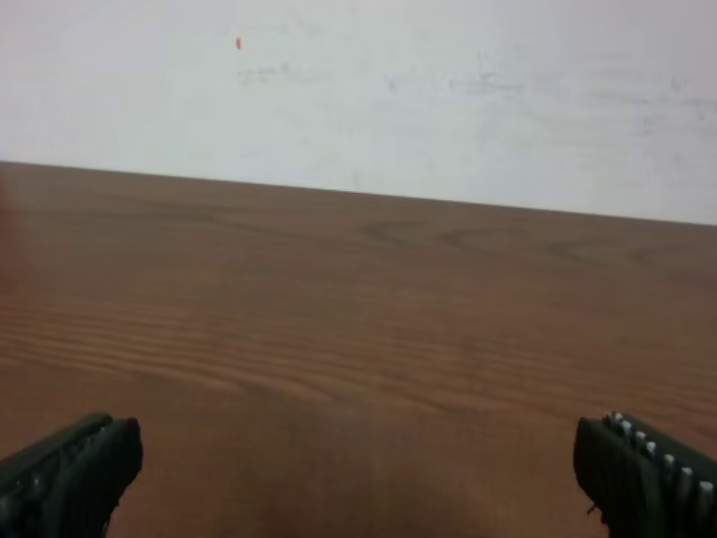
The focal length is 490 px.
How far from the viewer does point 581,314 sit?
16.66 inches

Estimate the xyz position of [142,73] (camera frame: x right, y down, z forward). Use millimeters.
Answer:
(-257, -232, 576)

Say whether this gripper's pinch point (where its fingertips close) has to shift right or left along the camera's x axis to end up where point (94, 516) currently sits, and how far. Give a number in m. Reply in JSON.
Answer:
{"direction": "left", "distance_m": 0.046}

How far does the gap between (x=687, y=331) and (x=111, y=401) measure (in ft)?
1.50

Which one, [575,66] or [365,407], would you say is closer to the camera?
[365,407]

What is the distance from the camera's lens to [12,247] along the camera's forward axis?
1.534 ft

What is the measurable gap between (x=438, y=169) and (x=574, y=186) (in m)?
0.17

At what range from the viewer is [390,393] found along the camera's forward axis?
0.33m

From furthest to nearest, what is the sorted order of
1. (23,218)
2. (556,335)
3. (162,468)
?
(23,218), (556,335), (162,468)

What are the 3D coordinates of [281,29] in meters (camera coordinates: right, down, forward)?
(-0.085, -0.265, 0.536)

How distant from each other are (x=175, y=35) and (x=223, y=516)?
0.51 metres

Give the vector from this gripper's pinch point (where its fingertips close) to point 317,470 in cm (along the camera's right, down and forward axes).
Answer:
(-2.3, 8.2, 18.5)

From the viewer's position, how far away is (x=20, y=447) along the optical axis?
0.28 metres

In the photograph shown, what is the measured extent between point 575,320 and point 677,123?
11.81 inches

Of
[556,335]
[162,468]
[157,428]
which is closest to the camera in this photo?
[162,468]

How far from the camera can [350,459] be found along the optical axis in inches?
11.30

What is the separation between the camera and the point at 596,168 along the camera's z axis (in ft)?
1.90

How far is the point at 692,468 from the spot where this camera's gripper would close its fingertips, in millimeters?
56

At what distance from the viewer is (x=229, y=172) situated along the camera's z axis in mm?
629

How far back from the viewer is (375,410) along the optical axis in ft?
1.05

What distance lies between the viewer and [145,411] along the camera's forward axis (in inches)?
12.14

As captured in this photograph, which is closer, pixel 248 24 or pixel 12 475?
pixel 12 475

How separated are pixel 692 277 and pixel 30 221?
0.69m

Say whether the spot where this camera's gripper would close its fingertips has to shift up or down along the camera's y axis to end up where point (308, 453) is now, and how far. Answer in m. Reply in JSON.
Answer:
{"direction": "down", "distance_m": 0.076}

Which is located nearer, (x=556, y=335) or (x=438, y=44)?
(x=556, y=335)

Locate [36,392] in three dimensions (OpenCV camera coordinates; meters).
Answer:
(-0.211, 0.081, 0.317)

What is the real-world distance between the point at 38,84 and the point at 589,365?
68.5 cm
